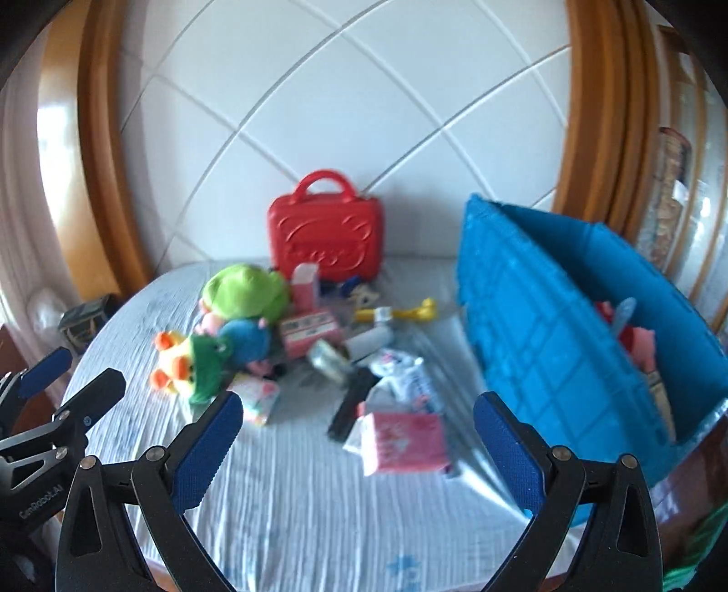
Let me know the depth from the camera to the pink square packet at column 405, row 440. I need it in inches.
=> About 13.7 in
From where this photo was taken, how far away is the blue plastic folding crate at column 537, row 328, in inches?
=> About 10.8 in
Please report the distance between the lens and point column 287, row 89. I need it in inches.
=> About 22.7 in
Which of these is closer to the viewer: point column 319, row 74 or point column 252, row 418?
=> Point column 252, row 418
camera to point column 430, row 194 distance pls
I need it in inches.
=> About 30.9 in
